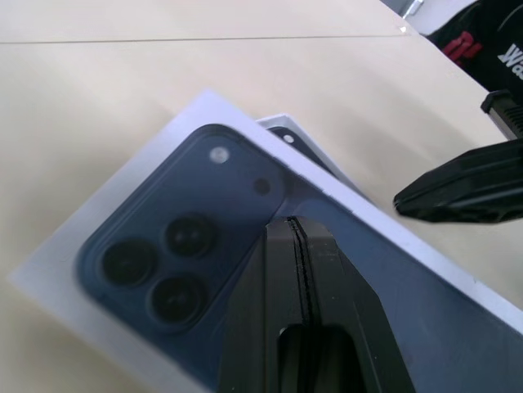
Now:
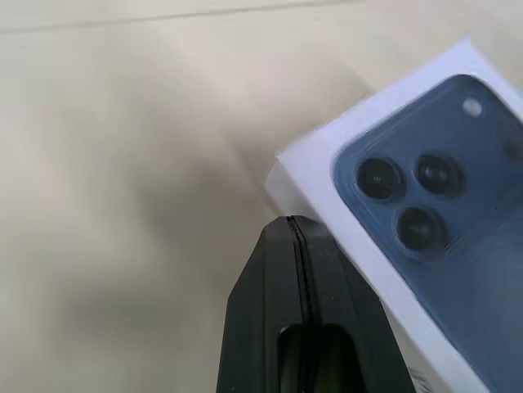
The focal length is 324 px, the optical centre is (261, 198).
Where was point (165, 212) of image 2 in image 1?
[42, 209]
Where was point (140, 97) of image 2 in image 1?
[20, 107]
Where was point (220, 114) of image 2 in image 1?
[105, 123]
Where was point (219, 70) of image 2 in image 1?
[106, 85]
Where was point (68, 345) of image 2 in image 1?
out of view
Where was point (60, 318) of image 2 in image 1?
out of view
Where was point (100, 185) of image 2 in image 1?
out of view
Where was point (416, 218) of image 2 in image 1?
moved
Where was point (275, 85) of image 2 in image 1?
[161, 100]
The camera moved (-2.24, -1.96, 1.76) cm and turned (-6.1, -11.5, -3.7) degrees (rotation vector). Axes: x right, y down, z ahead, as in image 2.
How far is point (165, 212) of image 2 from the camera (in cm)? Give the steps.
Match in image 1: (42, 209)
Lens distortion: small
With the camera's turn undone = (42, 209) rotated by (6.1, 11.5, 3.7) degrees = (127, 164)
Parallax in y = 164 − 212 = -48 px
Pixels from centre = 164 − 198 = -34 px
Depth = (focal length × move down − pixels from centre × move ahead) / parallax = (324 × (-1.96) − (-34) × 1.76) / (-48) = (-635.04 − (-59.84)) / (-48) = -575.2 / (-48) = 12.0 cm
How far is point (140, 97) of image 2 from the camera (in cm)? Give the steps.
Match in image 1: (20, 107)
Lens distortion: small
With the camera's turn undone = (20, 107) rotated by (6.1, 11.5, 3.7) degrees = (109, 69)
Parallax in x = 109 − 140 = -31 px
Pixels from centre = 109 − 261 = -152 px
Depth = (focal length × move right − pixels from centre × move ahead) / parallax = (324 × (-2.24) − (-152) × 1.76) / (-31) = (-725.76 − (-267.52)) / (-31) = -458.24 / (-31) = 14.8 cm
